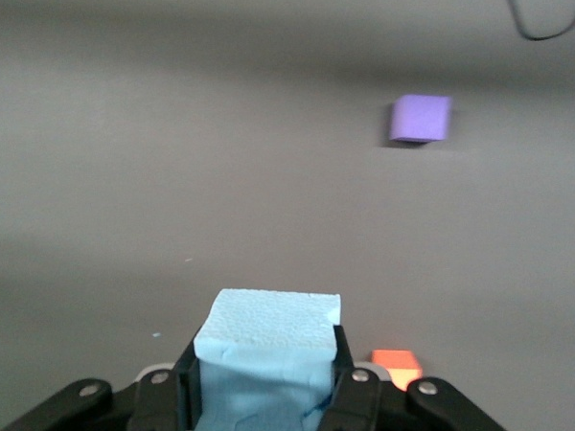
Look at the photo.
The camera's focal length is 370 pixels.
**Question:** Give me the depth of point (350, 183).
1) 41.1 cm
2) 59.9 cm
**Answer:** 2) 59.9 cm

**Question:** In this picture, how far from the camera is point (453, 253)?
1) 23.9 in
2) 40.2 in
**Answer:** 1) 23.9 in

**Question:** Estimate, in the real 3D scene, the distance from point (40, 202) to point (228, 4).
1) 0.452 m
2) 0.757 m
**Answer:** 1) 0.452 m

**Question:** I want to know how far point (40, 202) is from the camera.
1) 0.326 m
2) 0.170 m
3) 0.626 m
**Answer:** 3) 0.626 m

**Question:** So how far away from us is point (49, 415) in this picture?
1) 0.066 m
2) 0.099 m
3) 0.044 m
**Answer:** 2) 0.099 m

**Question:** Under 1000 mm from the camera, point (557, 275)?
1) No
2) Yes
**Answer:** 2) Yes

